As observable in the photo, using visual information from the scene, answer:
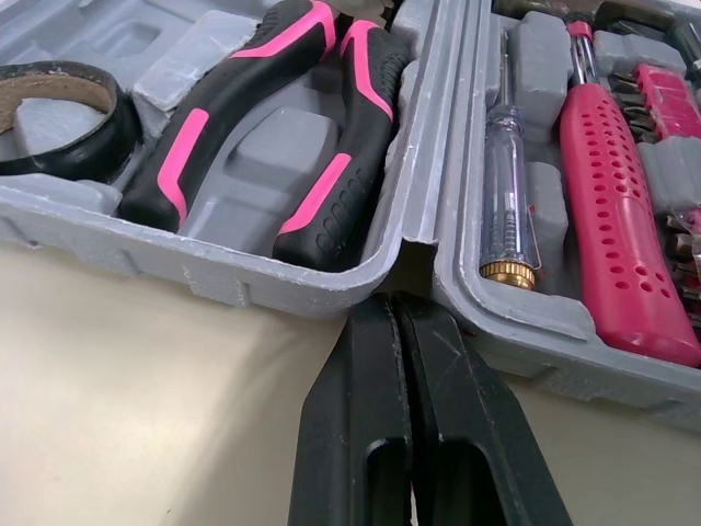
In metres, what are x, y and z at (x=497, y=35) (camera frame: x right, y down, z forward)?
(0.051, -0.081, 0.153)

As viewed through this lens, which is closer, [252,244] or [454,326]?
[454,326]

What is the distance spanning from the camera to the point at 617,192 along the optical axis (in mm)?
109

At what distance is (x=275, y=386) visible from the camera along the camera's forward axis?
0.09m

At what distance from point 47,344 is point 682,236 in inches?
5.86

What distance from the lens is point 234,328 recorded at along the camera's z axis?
92 mm

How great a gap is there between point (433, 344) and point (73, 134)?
0.308 feet

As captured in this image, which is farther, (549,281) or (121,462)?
(549,281)

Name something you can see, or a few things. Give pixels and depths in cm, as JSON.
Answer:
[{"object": "slim tester screwdriver", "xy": [504, 186], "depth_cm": 10.7}]

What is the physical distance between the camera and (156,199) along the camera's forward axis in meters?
0.09

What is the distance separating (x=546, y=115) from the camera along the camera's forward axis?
13.6 cm

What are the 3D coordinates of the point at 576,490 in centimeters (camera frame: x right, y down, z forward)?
(4.2, 4.3, 8.2)

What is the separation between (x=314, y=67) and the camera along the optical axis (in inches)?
5.49

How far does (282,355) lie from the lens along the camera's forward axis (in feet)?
0.29

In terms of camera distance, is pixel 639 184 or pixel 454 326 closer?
pixel 454 326

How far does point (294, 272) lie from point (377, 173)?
3.7cm

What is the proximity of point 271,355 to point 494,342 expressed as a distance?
0.04m

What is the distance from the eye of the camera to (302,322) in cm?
9.4
